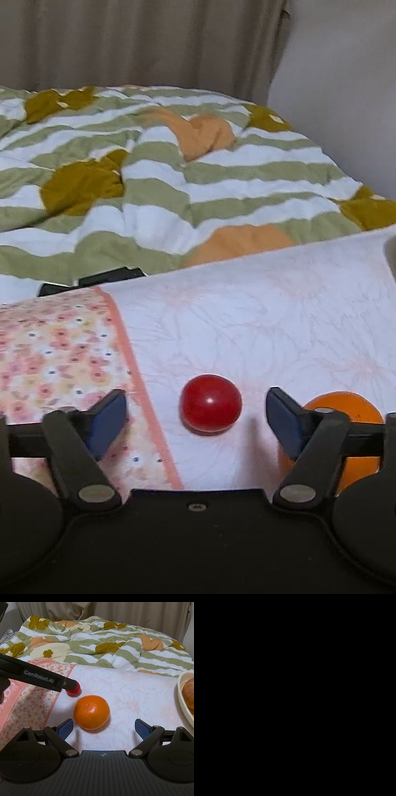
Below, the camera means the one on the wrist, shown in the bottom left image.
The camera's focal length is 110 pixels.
> How far away from the viewer does the point at x=70, y=669 sit? Answer in cm.
27.4 cm.
> which one is more distant the orange at pixel x=91, y=712 or the counter at pixel x=132, y=685
The counter.
> Need depth of the bowl at pixel x=180, y=701 from the camera. Answer in cm.
18.3 cm.
> Report the depth value at the point at x=140, y=685. Answer in cm.
24.0 cm.
> What's the camera depth reading for the point at x=42, y=615? Answer in cm.
98.8 cm.
